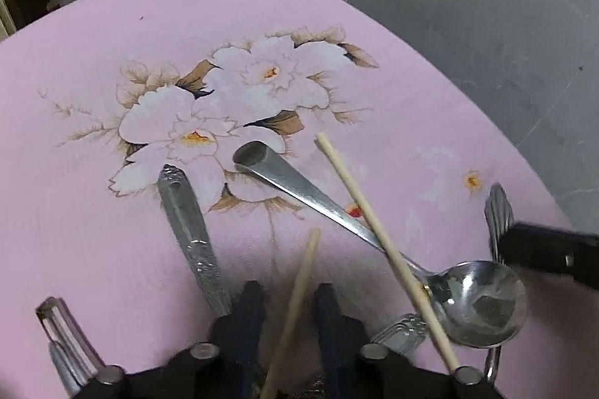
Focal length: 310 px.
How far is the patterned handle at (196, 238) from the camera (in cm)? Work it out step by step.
Physical span ≈ 1.4 cm
Edge pixels: (179, 246), (208, 234)
Span in the image = √((208 − 179)² + (246 − 234)²) = 31 px
Distance = focal length × physical span ÷ span in the image = 310 × 1.4 ÷ 31 = 14.0 cm
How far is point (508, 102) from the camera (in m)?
0.520
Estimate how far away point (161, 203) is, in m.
0.143
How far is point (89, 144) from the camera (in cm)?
15.8
